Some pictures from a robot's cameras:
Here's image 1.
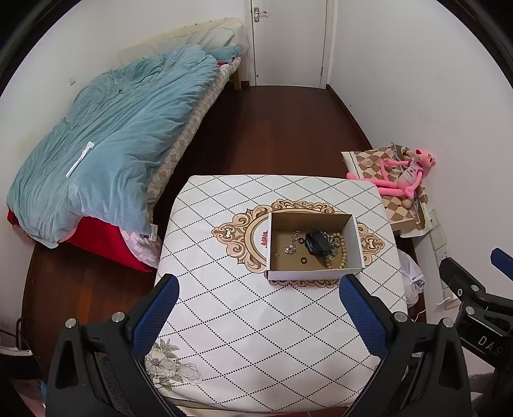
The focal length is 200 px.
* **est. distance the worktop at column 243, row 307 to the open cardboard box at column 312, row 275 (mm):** 146
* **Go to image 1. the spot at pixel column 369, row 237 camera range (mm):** 421
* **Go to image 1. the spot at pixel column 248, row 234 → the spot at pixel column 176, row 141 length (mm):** 491
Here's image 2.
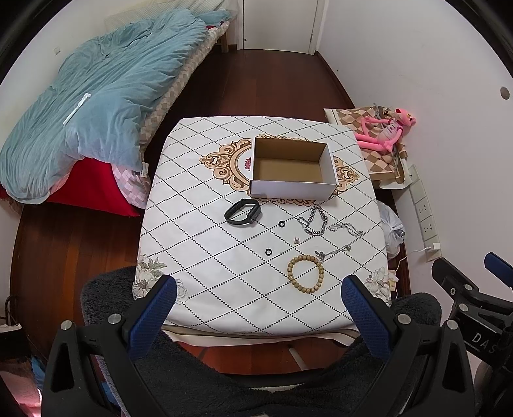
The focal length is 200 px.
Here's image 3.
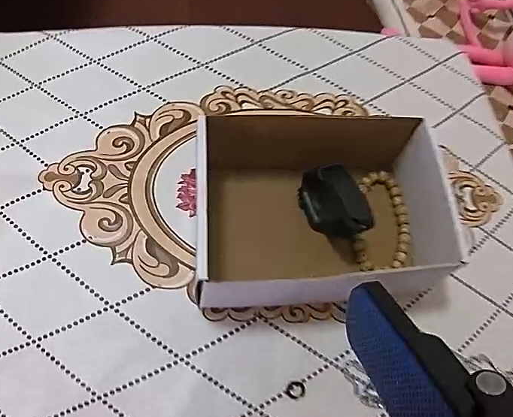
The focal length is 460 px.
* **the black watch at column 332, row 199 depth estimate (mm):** 333
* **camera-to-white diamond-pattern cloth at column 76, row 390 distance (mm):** 283
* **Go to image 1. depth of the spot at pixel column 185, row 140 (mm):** 706
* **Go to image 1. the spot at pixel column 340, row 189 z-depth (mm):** 502
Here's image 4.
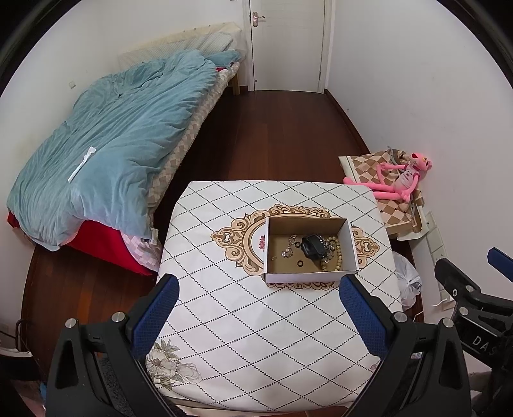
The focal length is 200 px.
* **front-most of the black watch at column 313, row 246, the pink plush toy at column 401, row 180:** black watch
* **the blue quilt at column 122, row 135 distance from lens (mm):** 486
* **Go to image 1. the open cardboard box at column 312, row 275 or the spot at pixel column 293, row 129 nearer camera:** open cardboard box at column 312, row 275
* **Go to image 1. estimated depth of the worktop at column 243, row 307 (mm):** 352
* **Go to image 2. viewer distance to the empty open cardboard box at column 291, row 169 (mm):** 479
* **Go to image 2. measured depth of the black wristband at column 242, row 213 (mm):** 427
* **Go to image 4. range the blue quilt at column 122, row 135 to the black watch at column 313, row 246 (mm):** 648
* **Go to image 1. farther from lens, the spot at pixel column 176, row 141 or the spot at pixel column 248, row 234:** spot at pixel column 176, row 141
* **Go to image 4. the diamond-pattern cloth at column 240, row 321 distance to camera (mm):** 350
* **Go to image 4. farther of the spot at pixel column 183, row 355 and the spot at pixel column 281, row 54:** spot at pixel column 281, row 54
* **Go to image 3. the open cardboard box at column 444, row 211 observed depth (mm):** 317
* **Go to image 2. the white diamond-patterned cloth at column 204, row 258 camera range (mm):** 380
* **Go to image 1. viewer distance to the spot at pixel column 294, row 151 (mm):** 1270
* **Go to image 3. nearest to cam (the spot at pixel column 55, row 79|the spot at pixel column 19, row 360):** spot at pixel column 19, row 360
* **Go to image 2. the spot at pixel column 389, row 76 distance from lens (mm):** 751
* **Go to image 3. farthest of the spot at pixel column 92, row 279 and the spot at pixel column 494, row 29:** spot at pixel column 494, row 29
